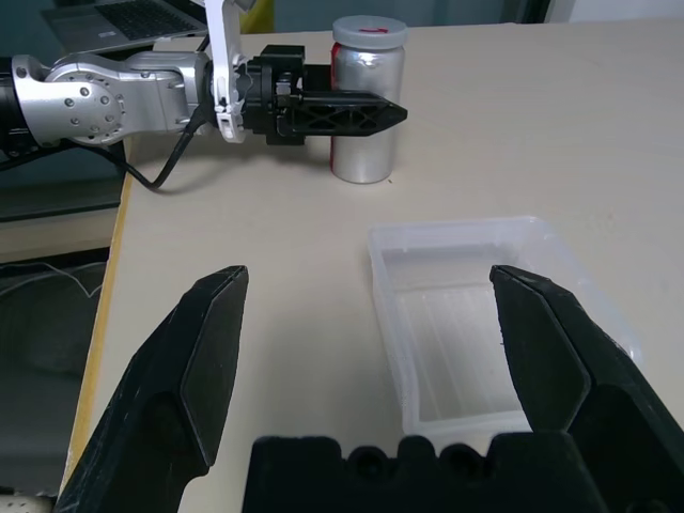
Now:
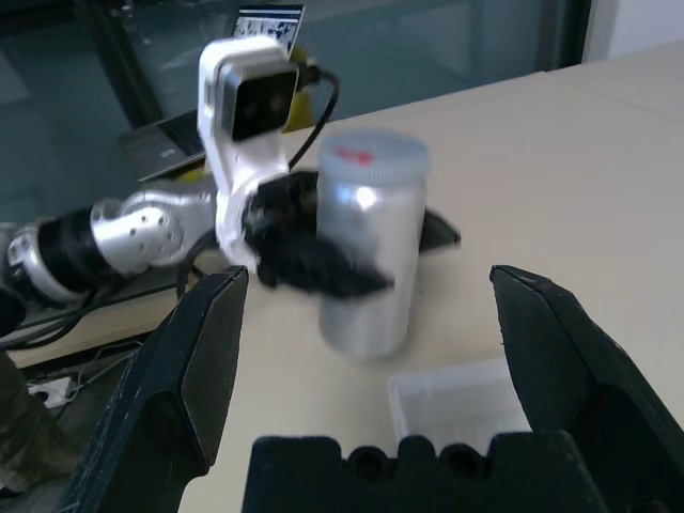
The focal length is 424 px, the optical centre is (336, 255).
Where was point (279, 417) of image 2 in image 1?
hidden
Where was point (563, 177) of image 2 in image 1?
[531, 109]
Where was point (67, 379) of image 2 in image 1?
out of view
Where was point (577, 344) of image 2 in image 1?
on the gripper
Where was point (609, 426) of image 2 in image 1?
on the gripper
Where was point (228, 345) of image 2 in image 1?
on the gripper
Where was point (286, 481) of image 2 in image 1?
on the gripper
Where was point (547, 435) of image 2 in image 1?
on the gripper
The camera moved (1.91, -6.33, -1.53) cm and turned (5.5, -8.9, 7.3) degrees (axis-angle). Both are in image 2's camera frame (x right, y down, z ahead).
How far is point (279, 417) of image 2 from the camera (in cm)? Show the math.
In image 1: hidden, so can't triangulate
Estimated depth ≈ 26.3 cm
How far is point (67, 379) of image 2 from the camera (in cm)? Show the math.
In image 1: out of view, so can't triangulate
Estimated depth ≈ 103.2 cm
